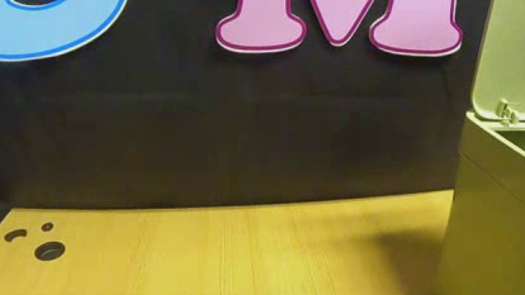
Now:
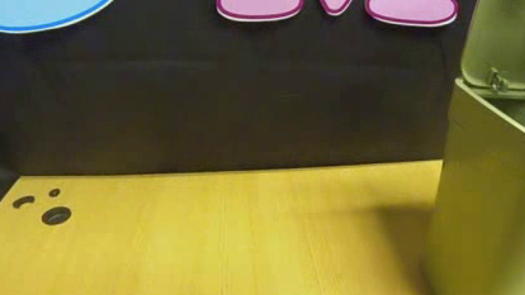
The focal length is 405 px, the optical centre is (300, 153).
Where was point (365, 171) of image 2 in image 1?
[369, 205]
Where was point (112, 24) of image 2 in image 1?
[107, 54]
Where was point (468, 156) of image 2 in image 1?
[479, 188]
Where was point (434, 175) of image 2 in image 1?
[443, 208]
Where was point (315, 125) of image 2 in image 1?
[316, 157]
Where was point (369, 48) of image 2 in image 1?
[373, 80]
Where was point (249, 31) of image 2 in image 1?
[249, 62]
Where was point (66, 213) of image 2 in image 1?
[60, 248]
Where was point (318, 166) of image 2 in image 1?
[320, 198]
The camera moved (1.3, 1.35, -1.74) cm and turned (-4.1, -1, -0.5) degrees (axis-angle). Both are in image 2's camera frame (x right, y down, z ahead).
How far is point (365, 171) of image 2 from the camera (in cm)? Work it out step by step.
Same point in image 1: (369, 205)
Lens distortion: too large to triangulate
Depth by eye ~ 73.7 cm
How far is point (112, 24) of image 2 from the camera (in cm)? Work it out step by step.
Same point in image 1: (107, 54)
Lens distortion: too large to triangulate
Depth by eye ~ 48.0 cm
